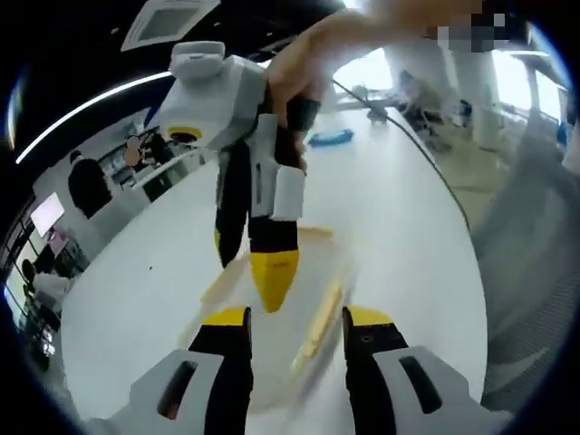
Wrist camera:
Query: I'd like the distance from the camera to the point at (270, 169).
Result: 4.4 in
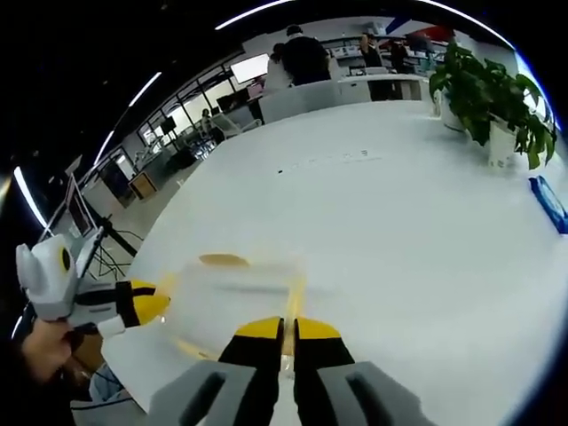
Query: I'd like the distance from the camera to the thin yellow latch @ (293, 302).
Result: 8.4 in
